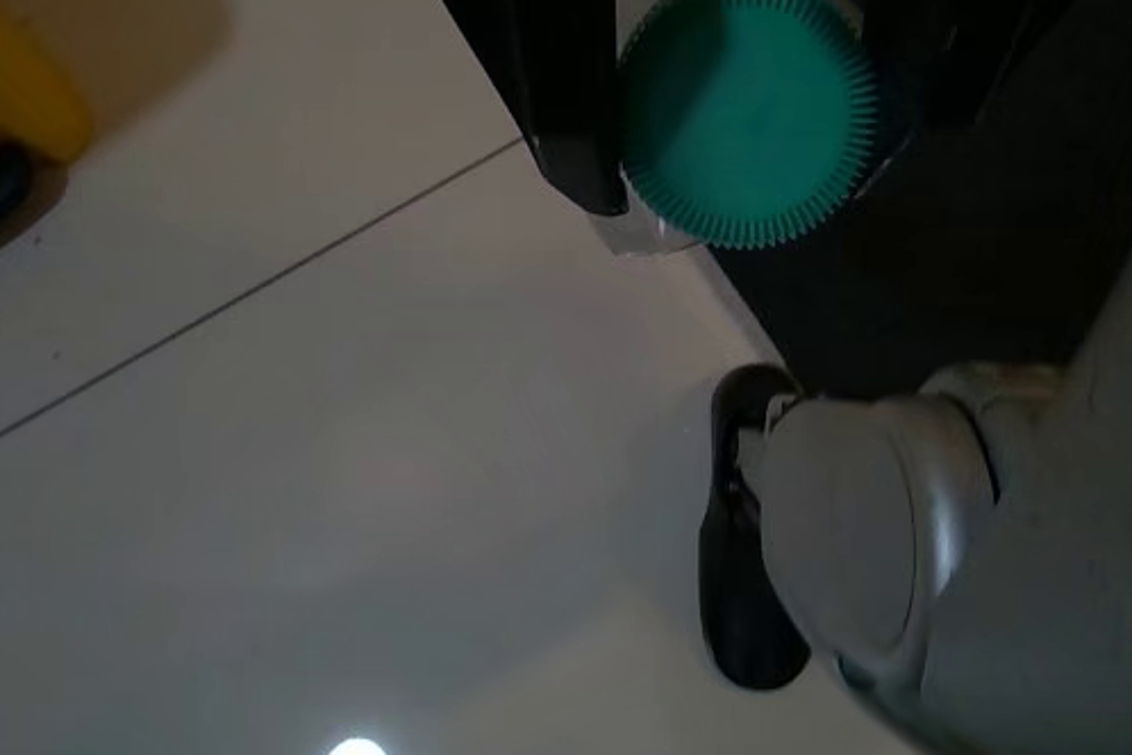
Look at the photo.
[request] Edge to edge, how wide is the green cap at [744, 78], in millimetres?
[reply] 29mm
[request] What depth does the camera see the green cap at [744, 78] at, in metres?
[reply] 0.095m
